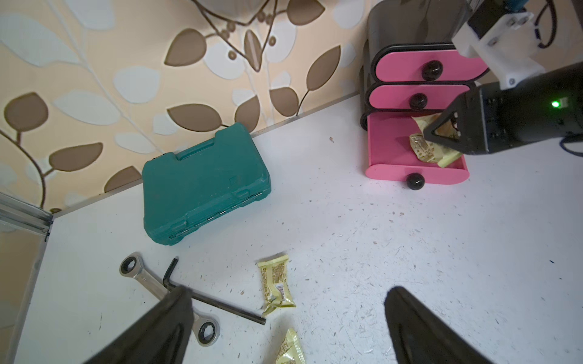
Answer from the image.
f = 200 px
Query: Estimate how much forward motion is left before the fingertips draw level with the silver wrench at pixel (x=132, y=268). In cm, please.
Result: 20.1 cm ahead.
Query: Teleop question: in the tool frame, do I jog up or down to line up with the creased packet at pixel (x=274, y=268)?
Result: For pointing at the creased packet at pixel (x=274, y=268), the required vertical shift in the end effector's frame is down.
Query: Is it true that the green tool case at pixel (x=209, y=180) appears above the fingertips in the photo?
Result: Yes.
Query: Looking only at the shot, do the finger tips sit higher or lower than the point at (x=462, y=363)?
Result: In the shot, the finger tips appear higher than the point at (x=462, y=363).
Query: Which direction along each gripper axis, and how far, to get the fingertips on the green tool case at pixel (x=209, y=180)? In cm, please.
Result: Move 16.0 cm to the left, 9.2 cm down and 29.7 cm forward.
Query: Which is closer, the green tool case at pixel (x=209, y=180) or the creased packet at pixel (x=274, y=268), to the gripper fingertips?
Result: Nearer: the creased packet
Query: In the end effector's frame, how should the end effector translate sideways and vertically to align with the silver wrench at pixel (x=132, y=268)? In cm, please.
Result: To center the silver wrench at pixel (x=132, y=268) on the tool axis, the gripper moves 28.8 cm to the left and 21.3 cm down.
